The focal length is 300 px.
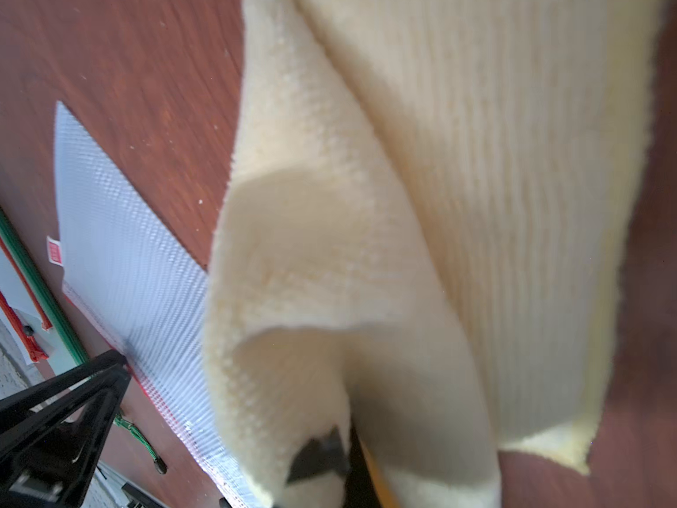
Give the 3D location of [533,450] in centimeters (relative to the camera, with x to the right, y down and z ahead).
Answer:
(5.5, 5.2, 8.6)

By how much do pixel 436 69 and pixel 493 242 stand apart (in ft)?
0.11

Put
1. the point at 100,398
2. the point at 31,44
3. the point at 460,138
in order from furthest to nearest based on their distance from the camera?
the point at 100,398 > the point at 31,44 > the point at 460,138

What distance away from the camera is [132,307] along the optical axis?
0.19 m

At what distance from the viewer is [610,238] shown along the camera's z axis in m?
0.06

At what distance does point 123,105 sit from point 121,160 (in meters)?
0.03

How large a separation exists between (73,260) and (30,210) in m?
0.05

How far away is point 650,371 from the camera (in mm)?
65

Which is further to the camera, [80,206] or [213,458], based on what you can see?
[213,458]

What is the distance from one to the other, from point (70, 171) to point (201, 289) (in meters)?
0.10

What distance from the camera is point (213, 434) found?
0.21 metres

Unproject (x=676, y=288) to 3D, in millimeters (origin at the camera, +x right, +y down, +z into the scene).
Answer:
(64, 6, 57)

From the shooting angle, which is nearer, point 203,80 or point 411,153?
point 411,153

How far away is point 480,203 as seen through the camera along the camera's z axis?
5.9cm

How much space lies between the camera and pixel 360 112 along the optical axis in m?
0.06

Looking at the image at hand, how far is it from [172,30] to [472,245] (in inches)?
4.11

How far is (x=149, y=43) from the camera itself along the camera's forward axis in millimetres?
96

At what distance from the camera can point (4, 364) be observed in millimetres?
578

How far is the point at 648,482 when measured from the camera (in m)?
0.07

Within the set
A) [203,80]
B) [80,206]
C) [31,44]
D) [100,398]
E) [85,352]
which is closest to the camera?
[203,80]

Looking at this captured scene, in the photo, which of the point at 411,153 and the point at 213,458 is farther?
the point at 213,458

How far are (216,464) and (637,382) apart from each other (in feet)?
0.85

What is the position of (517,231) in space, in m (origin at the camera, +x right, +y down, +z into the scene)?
(0.035, -0.004, 0.059)
